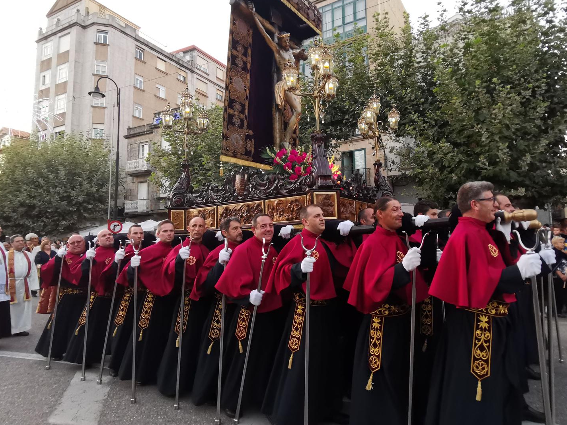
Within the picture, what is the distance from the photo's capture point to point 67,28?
34.7m

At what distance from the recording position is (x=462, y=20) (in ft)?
49.6

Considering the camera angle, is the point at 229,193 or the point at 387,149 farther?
the point at 387,149

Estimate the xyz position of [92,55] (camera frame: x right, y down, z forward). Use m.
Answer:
(-15.17, -12.59, 33.97)

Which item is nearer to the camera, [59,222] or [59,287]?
[59,287]

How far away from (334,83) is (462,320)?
5367 mm

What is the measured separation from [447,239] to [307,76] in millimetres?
16973

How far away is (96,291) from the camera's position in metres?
6.38

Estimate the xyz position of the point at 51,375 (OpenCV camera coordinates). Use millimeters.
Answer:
(-3157, 2229, 6044)

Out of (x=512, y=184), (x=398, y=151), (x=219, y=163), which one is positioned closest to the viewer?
(x=512, y=184)

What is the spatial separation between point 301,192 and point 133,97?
1263 inches

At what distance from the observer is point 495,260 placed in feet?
9.73

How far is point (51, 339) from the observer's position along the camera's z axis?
6.46 meters

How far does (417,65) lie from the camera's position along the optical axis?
48.0 feet

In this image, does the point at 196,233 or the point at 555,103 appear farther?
the point at 555,103

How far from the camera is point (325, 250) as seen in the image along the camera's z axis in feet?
13.6

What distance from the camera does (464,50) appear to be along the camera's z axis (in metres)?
13.1

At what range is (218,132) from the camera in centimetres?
1918

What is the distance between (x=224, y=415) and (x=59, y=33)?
39481 millimetres

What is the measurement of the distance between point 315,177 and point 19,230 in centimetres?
2443

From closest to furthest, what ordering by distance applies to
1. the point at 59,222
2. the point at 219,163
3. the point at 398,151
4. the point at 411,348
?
1. the point at 411,348
2. the point at 398,151
3. the point at 219,163
4. the point at 59,222

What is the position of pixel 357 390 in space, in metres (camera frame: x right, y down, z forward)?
(0.62, 1.46, 3.42)

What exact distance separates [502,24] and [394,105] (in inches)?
160
